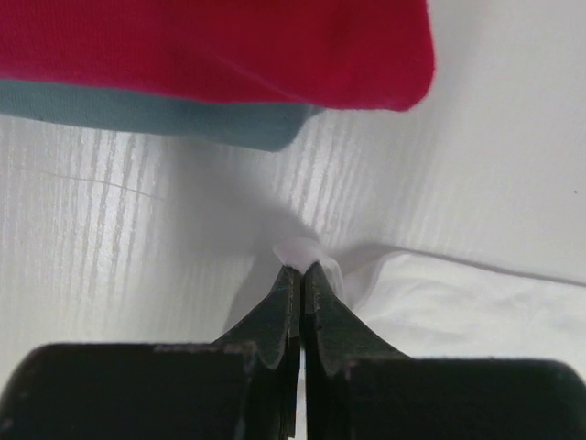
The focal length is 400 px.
Question: Give me the depth of pixel <287, 297>. Measure in centimeters. Digits only.
Answer: 10.4

Question: Length of the straight line joining pixel <338, 102> and pixel <31, 133> (centimeters)? Digits only.
Answer: 9.8

Question: Guess how far pixel <336, 258> is from the lens. Measure in centimeters. Digits only.
Answer: 16.6

Question: Tell me the distance from the camera to pixel <219, 93>. Measure in centimeters. Digits only.
Answer: 9.3

Question: need distance pixel <374, 293> to pixel <287, 297>
Measure in centimeters. Digits only.
Answer: 8.4

Question: From the camera's point of view, is pixel <374, 293> or pixel <31, 133> farther away?
Answer: pixel <374, 293>

Question: What's the length of the vector from pixel <219, 93> to pixel <248, 91> (centimeters)? Digits only.
Answer: 0.7

